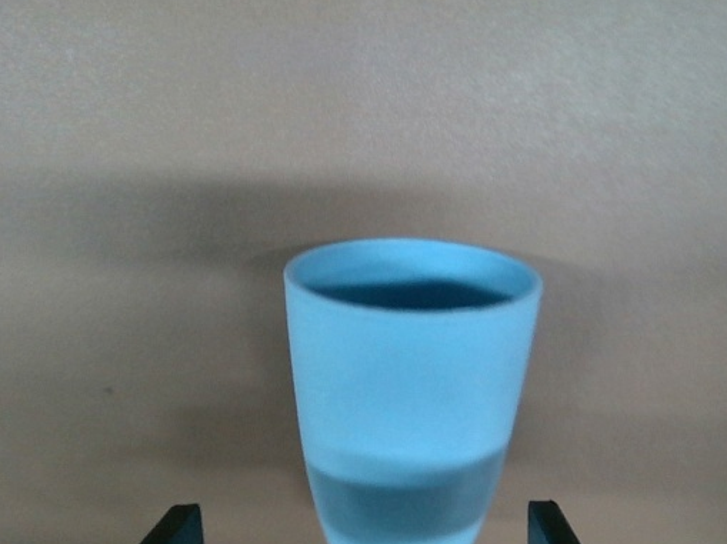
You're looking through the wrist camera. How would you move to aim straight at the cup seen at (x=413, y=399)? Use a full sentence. To center the cup seen at (x=413, y=399) on the tool axis, the gripper moves 0.5 inches right and 1.4 inches up.
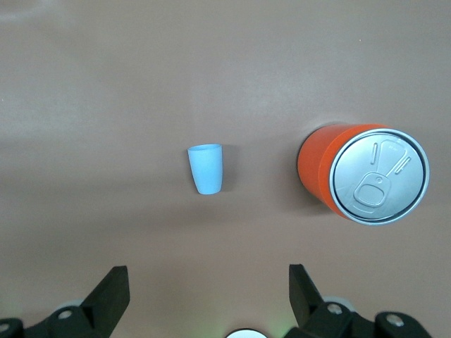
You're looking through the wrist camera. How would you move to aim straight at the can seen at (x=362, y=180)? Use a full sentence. To center the can seen at (x=362, y=180) on the tool axis, the gripper moves 9.4 inches right and 0.3 inches up.
